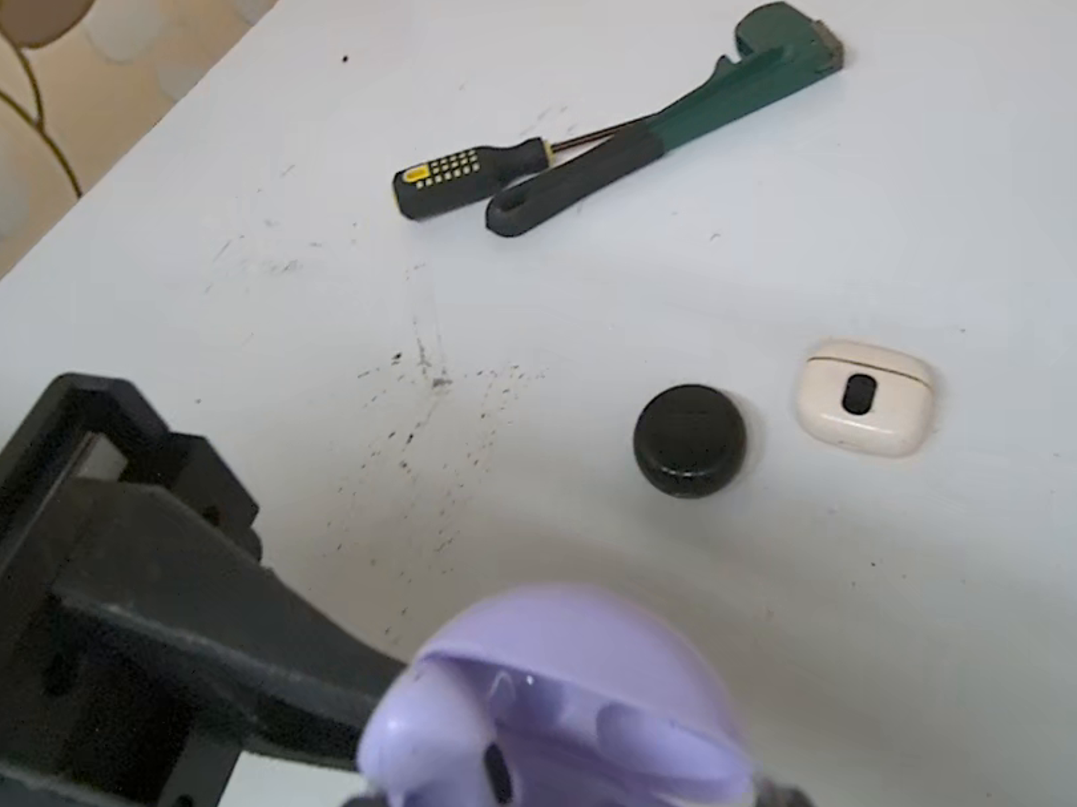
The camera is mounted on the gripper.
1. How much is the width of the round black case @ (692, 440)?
Roughly 0.048m.
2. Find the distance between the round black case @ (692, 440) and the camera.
Roughly 0.382m.
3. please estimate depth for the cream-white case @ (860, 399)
Roughly 0.369m.
